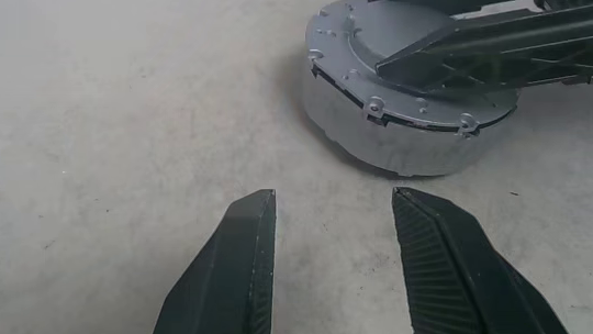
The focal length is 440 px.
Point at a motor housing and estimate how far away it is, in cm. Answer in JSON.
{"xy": [402, 119], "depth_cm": 14.2}
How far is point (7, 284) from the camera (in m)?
0.124
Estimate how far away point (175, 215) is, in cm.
14.4
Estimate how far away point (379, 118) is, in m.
0.145
